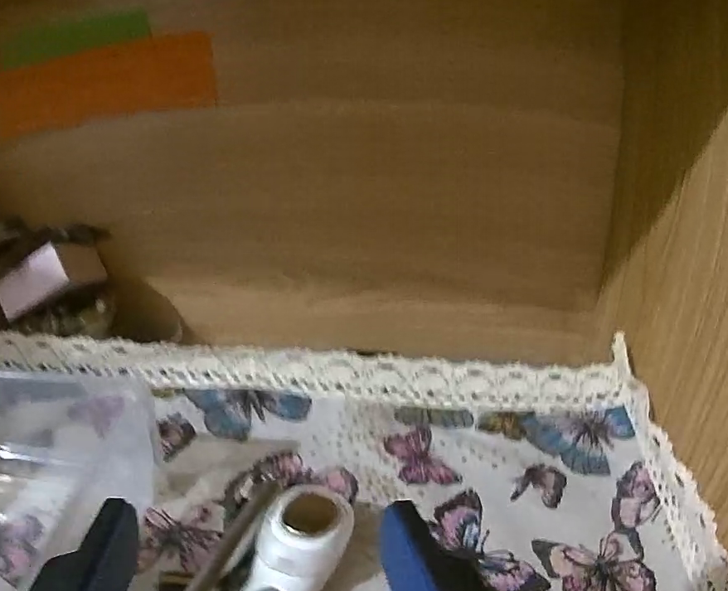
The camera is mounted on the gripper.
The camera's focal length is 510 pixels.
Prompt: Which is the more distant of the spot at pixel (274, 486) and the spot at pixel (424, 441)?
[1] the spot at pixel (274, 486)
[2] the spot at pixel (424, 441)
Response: 2

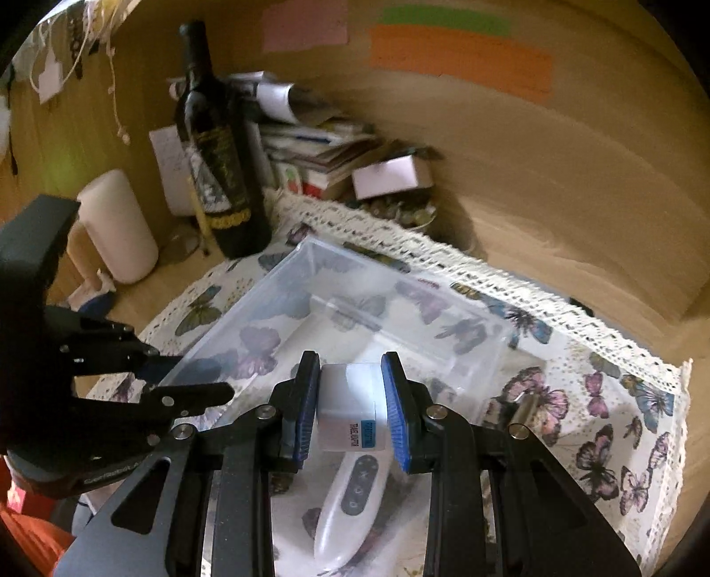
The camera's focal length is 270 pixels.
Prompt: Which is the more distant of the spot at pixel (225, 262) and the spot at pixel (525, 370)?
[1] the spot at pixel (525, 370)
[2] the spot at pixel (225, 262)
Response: 2

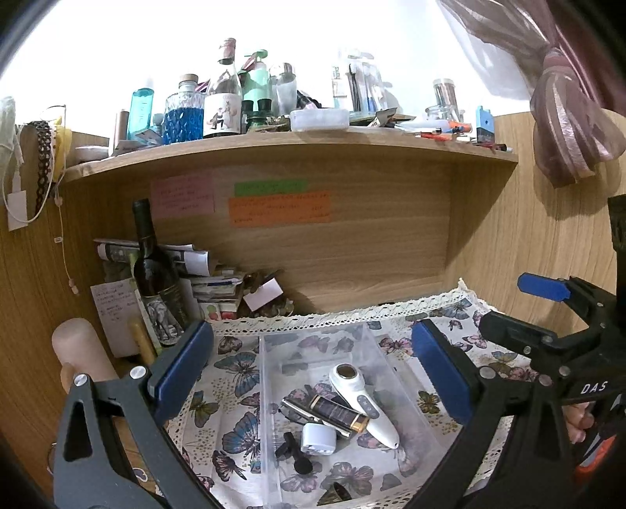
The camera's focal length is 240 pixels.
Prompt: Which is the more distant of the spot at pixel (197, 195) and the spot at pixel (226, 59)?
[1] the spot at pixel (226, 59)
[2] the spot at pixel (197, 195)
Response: 2

